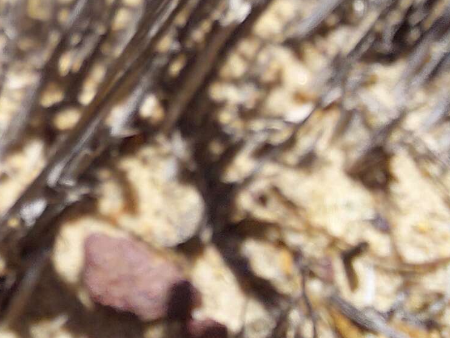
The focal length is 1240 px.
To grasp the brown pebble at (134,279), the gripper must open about 0.3 inches.
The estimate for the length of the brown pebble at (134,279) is 0.6 inches.
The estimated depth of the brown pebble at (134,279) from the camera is 5.8 inches.
